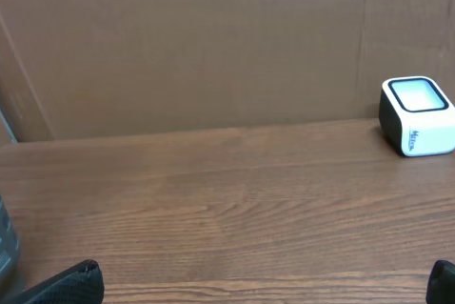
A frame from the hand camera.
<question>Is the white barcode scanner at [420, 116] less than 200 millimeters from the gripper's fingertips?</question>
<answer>Nope</answer>
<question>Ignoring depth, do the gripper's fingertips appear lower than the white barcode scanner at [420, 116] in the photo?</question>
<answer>Yep</answer>
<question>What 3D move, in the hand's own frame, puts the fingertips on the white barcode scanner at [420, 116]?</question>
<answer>Right 237 millimeters, down 58 millimeters and forward 369 millimeters</answer>
